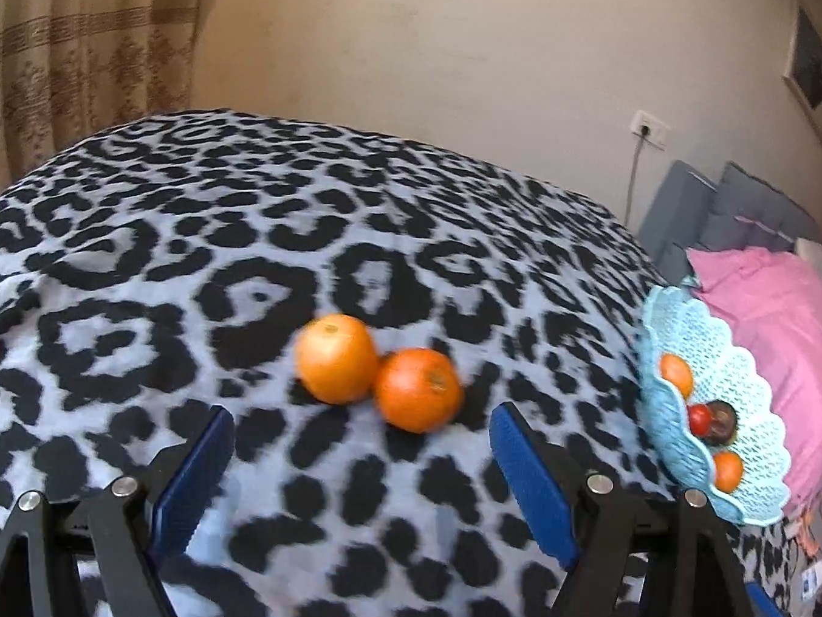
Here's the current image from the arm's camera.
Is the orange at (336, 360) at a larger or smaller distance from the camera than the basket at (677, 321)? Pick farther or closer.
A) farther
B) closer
B
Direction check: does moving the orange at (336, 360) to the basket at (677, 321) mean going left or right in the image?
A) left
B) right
B
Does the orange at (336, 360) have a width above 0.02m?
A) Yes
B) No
A
